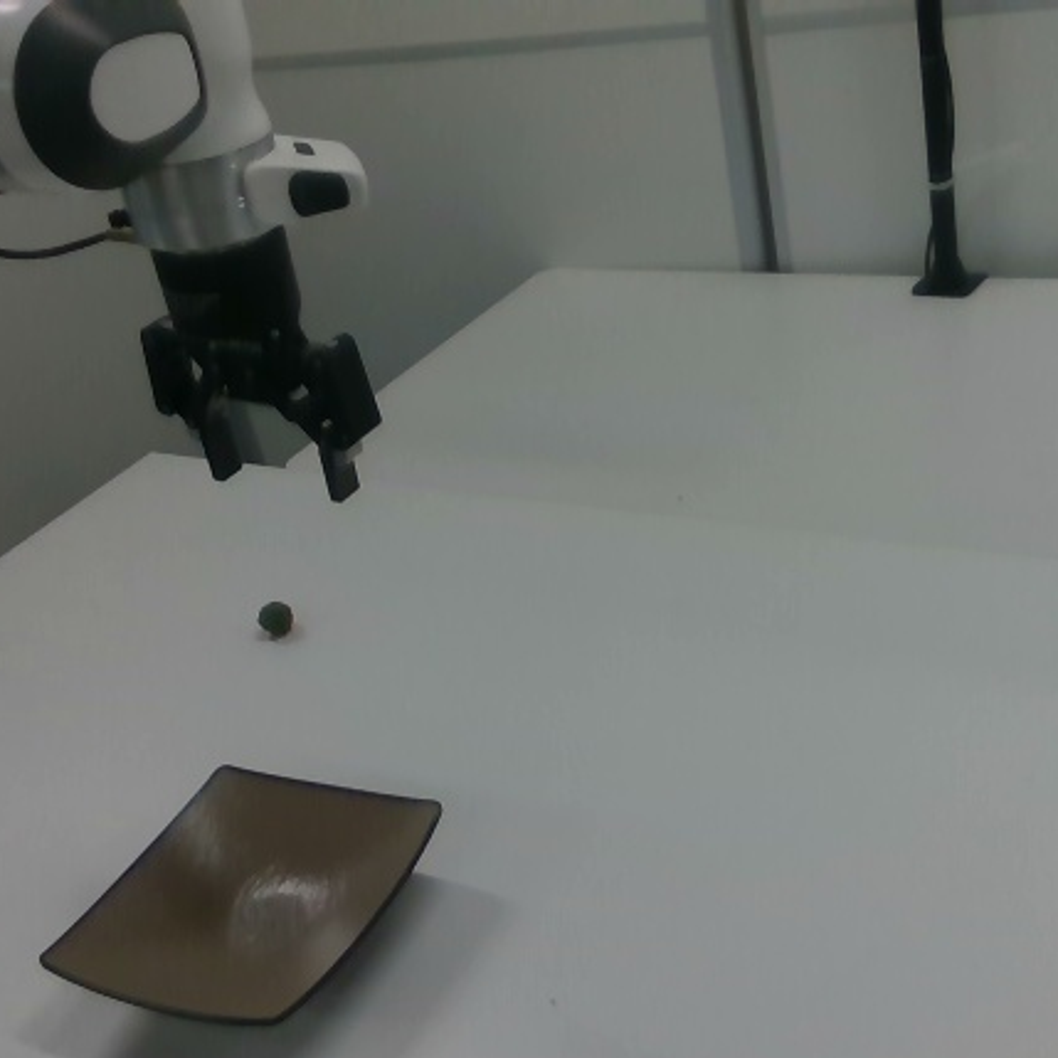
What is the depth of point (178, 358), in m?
0.917
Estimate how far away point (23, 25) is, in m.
0.678
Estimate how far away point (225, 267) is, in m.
0.826
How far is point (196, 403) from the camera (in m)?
0.913
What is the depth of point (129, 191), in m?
0.805
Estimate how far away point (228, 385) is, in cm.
90.1
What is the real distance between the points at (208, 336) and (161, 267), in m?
0.045
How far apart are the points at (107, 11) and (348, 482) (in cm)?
30.1
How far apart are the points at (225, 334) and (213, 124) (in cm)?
11.7
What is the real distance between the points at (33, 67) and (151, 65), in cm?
5.7
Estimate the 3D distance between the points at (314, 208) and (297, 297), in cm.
6.2
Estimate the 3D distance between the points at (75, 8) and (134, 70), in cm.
3.5
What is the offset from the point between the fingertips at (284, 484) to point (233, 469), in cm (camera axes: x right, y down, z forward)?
-3.8, -1.1, 1.8
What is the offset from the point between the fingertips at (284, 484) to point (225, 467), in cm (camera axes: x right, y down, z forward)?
-4.1, -1.2, 1.2
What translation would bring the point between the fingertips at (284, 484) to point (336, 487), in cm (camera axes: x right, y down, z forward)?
3.9, 0.4, -3.3
